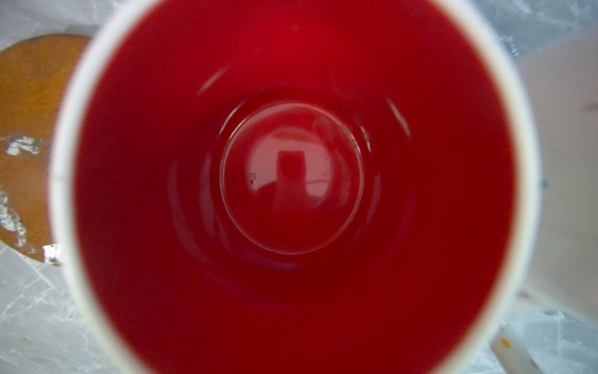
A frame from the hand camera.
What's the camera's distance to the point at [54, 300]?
0.121 m.
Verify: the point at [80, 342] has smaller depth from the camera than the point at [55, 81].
Nope.
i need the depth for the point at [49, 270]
0.119 m.
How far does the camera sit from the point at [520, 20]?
0.129 m.
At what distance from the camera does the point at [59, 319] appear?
0.122 m.
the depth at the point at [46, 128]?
0.103 m.
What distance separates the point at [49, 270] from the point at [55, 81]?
0.098 m.
